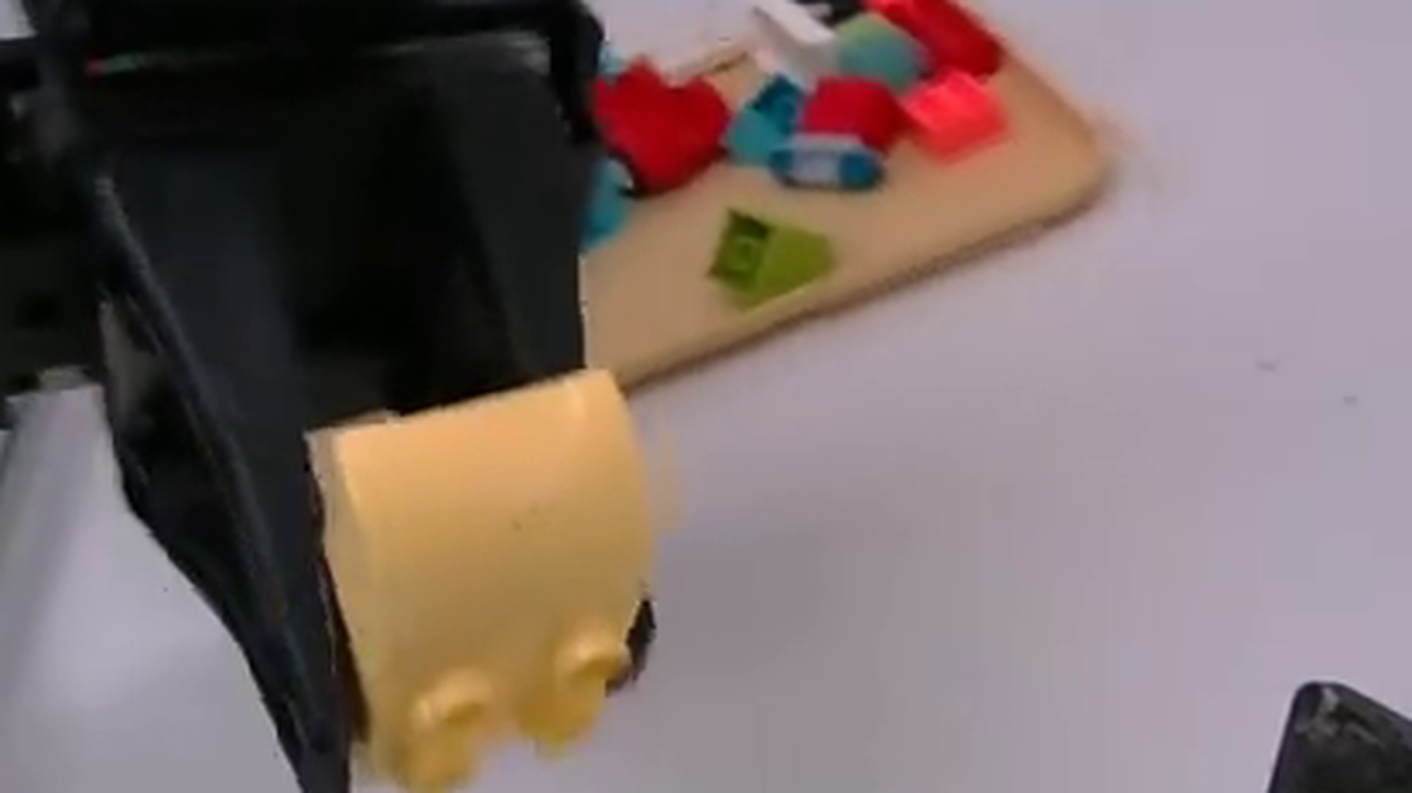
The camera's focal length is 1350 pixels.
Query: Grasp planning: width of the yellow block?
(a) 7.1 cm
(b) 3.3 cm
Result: (b)
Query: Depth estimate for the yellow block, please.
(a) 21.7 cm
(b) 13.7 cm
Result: (b)
